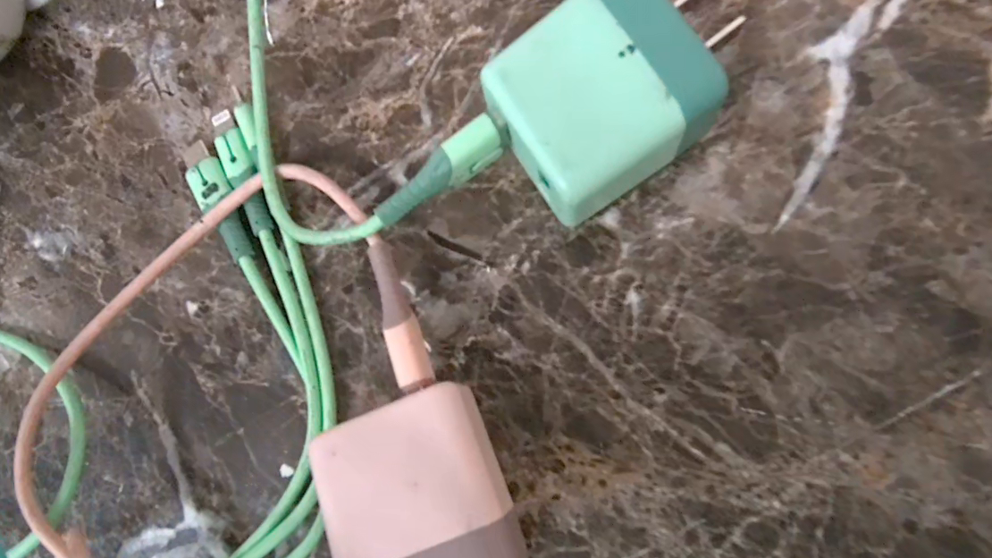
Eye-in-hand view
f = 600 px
Q: Ignore everything else; how wide is the teal plug located at x=608, y=88? A rough figure will do.
A: 2 inches
